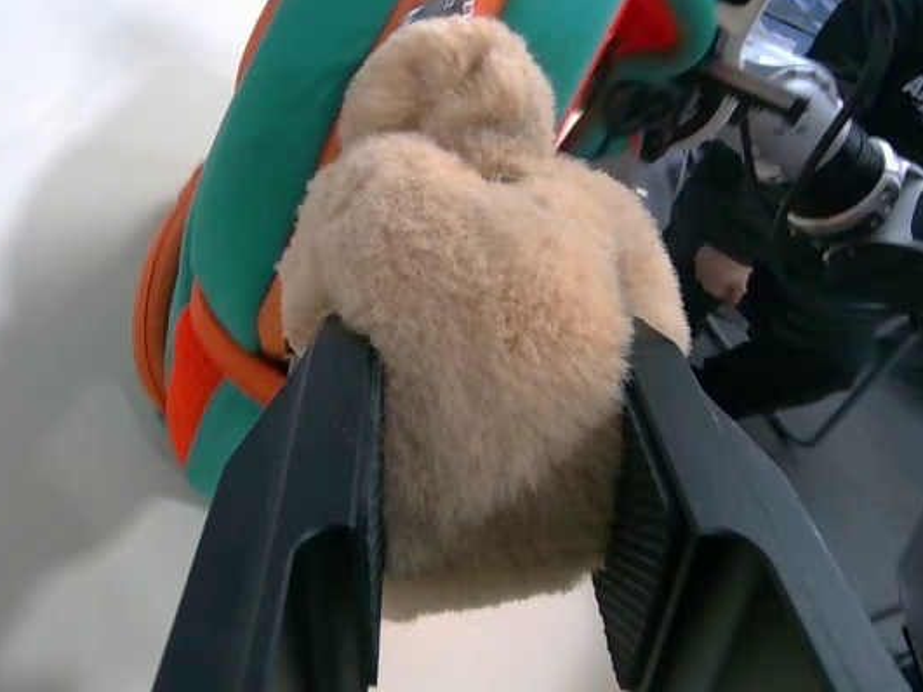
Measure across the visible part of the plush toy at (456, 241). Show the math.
Physical span ≈ 7.6 cm
Opposite edges: (381, 42), (583, 577)
Span in the image = √((583 - 381)² + (577 - 42)²) = 572 px
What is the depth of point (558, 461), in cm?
6.9
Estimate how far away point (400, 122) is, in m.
0.10
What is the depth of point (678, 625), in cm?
6.2
